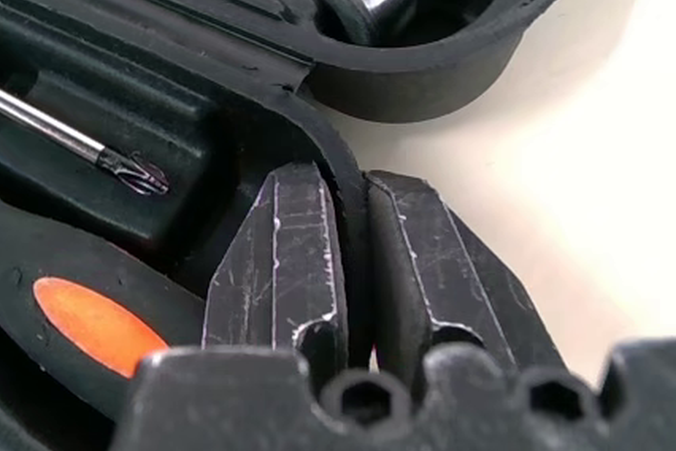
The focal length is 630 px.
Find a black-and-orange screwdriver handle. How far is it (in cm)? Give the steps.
Pixel: (84, 307)
Edges: (3, 327), (71, 228)
Size in pixels = √((71 − 3)² + (327 − 228)²) = 120 px
True size ≈ 1.9 cm
Distance = focal length × true size ÷ size in pixels = 630 × 1.9 ÷ 120 = 10.0 cm
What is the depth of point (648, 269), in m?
0.11
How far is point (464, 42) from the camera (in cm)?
10.1
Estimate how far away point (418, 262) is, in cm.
7.0
